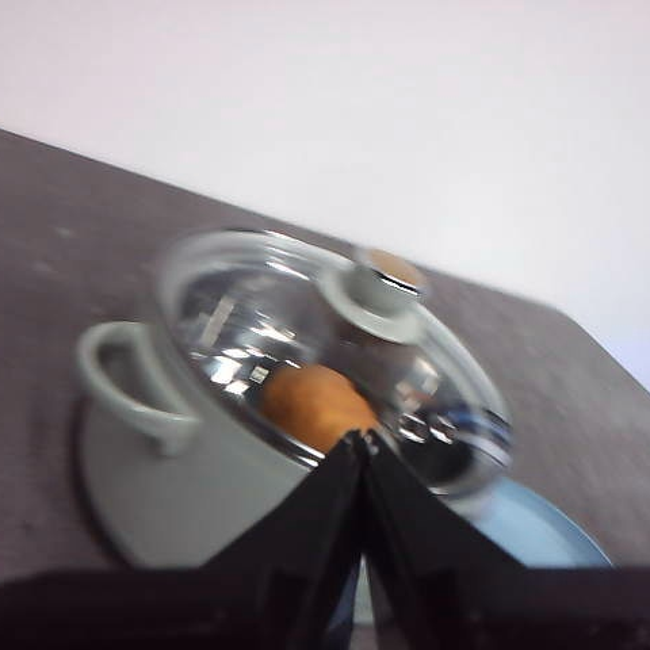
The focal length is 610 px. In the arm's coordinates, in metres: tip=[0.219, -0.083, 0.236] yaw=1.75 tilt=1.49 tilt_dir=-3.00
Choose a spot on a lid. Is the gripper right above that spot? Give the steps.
Lid: pixel (333, 335)
Where the gripper would land: below the image
Offset right in the image ≈ 0.023 m
Offset up in the image ≈ 0.219 m
Image right, in the arm's axes = (cos(yaw), sin(yaw)) = (cos(1.75), sin(1.75)) = (-0.178, 0.984)
Image up, in the arm's axes = (-sin(yaw), cos(yaw)) = (-0.984, -0.178)
Move = offset right * image right + offset up * image up = 0.023 * (-0.178, 0.984) + 0.219 * (-0.984, -0.178) = (-0.220, -0.016) m
Goal = tip + move = (0.219, -0.083) + (-0.220, -0.016) = (-0.001, -0.099) m
Distance to move = sqrt((-0.220)^2 + (-0.016)^2) = 0.221 m
Lined up (within 0.02 m)? 0.221 >= 0.02, so no
